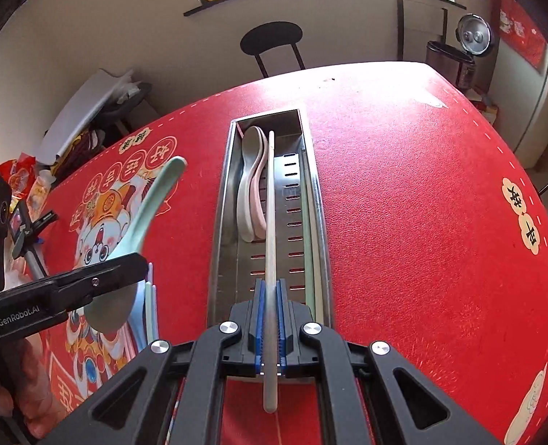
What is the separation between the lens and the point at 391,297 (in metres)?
0.171

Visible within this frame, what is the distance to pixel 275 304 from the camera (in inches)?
4.49

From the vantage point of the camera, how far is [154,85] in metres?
0.906

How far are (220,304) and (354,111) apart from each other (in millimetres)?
310

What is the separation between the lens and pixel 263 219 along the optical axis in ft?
0.723

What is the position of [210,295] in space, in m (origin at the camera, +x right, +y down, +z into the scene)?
(-0.050, 0.058, 0.167)

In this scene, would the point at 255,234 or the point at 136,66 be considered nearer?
the point at 255,234

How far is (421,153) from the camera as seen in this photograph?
0.755ft

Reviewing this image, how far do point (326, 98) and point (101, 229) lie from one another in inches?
17.49

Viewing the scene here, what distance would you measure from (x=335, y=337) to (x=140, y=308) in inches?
8.86

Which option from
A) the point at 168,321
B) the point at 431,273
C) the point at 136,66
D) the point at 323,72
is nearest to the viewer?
the point at 431,273

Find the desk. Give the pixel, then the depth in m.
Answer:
(372,84), 0.315 m

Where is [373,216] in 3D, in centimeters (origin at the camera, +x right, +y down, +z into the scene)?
(10.1, -0.6, 21.0)

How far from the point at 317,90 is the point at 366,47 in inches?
39.04

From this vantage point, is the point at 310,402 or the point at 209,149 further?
the point at 209,149

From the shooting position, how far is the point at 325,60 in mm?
940

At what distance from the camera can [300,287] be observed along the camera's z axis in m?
0.196

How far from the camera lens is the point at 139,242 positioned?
0.462ft
